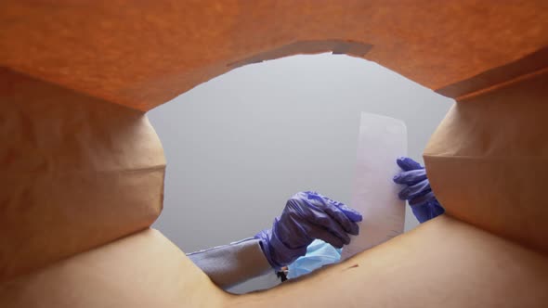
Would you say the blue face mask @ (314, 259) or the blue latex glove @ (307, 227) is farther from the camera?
blue face mask
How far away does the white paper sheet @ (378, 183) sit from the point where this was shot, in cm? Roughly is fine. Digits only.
50
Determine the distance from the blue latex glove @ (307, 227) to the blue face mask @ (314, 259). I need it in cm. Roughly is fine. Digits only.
18
